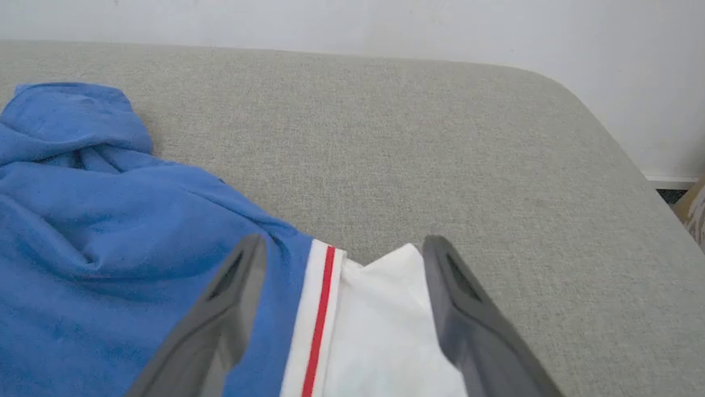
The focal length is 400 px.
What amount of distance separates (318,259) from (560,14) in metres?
0.545

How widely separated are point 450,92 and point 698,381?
0.963 ft

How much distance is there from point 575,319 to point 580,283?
0.094ft

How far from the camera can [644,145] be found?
2.451ft

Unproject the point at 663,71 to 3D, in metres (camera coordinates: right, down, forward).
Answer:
(0.498, -0.203, 0.630)

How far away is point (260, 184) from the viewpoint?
26.9 cm

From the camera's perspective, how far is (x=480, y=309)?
8.2 cm

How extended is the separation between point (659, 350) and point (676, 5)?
55.5cm

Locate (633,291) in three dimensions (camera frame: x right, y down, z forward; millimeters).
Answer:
(183, 61, 259)

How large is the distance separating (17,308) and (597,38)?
72.0 centimetres

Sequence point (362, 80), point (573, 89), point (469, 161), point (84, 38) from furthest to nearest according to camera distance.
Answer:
point (573, 89) → point (84, 38) → point (362, 80) → point (469, 161)

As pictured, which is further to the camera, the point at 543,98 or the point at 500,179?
the point at 543,98

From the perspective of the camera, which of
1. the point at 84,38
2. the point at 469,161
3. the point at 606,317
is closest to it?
the point at 606,317

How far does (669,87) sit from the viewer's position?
2.138ft

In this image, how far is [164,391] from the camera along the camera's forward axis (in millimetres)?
64

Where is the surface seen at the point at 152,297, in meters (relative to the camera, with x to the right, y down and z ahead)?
(-0.100, 0.050, 0.198)

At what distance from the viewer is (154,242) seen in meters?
0.200

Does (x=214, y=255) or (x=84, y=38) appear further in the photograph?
(x=84, y=38)

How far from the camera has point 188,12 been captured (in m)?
0.536

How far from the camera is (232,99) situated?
33.9 centimetres

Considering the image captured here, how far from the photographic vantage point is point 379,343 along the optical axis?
20.5cm

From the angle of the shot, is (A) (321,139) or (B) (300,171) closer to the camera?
(B) (300,171)
